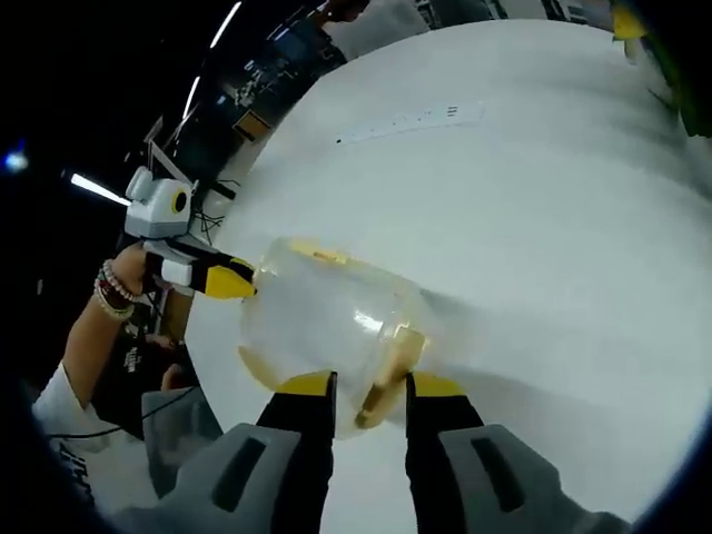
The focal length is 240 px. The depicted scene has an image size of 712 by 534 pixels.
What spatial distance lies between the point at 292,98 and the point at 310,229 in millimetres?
5408

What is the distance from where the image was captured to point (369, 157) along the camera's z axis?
0.31 m

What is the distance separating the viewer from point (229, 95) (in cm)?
351.0

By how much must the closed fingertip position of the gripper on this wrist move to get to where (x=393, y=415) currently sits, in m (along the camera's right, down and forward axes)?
(0.013, 0.067, 0.043)

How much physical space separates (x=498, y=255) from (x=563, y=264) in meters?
0.06

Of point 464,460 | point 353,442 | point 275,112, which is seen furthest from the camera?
point 275,112

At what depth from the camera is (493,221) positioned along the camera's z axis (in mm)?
179

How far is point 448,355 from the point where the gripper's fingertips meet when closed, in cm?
6.6

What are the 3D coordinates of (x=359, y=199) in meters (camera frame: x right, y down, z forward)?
(-0.006, -0.090, 0.289)

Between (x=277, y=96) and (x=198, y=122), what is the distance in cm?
193.3

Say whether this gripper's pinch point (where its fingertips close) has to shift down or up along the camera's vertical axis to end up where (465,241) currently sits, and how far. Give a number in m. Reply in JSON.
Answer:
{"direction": "up", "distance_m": 0.080}

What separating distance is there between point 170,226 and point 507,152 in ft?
1.22

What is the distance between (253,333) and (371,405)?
0.14m

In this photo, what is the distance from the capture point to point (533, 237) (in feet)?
0.50

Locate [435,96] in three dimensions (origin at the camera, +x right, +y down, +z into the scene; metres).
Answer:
(0.112, -0.276, 0.285)

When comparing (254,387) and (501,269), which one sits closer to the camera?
(501,269)

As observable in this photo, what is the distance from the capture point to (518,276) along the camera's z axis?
0.501 feet

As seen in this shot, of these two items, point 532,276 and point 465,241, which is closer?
point 532,276

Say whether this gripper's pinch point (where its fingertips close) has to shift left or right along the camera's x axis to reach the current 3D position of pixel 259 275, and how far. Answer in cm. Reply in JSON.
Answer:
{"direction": "left", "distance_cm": 11.2}

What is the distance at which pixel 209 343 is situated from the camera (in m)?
0.44

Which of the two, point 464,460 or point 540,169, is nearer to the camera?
point 464,460

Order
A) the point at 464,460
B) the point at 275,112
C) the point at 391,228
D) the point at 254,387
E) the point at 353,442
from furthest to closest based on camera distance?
the point at 275,112 > the point at 254,387 > the point at 391,228 > the point at 353,442 > the point at 464,460

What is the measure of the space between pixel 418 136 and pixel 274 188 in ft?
1.15

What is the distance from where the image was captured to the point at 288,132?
0.63 m

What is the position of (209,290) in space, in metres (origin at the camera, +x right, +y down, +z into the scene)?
(-0.141, 0.019, 0.180)

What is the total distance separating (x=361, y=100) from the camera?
1.385 feet

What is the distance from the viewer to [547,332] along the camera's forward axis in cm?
12.6
